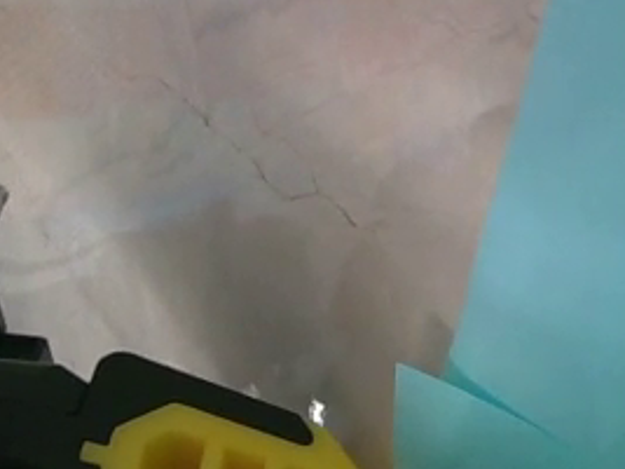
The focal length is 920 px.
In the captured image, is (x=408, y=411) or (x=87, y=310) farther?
(x=87, y=310)

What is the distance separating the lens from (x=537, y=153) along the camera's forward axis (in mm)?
125

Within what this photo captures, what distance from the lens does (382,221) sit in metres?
0.157

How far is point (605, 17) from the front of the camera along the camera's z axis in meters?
0.111

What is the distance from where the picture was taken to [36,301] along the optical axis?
0.324 m

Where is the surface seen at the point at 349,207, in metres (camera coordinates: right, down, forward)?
(0.007, -0.005, 0.164)

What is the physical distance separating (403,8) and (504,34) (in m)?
0.021

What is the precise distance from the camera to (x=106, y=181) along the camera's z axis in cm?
25.2

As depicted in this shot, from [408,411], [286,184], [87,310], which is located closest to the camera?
[408,411]

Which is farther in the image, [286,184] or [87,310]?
[87,310]

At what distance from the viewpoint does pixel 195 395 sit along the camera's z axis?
16.5 centimetres

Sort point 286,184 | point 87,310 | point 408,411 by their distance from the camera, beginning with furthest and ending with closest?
point 87,310, point 286,184, point 408,411

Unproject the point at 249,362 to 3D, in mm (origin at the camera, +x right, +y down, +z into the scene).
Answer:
(-14, 28, 207)

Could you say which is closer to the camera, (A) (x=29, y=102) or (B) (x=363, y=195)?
(B) (x=363, y=195)

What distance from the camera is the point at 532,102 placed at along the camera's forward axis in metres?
0.124

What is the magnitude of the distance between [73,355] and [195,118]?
129 millimetres

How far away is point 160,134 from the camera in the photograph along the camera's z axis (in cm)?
22.0

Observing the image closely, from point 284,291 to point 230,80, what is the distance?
4.4 cm

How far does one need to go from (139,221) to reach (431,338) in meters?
0.110

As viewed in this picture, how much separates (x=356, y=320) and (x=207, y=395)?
30 mm

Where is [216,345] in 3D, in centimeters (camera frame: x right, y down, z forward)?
(-2.2, 2.6, 21.9)

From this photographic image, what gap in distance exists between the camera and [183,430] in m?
0.159

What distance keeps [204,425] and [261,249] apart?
0.144 ft
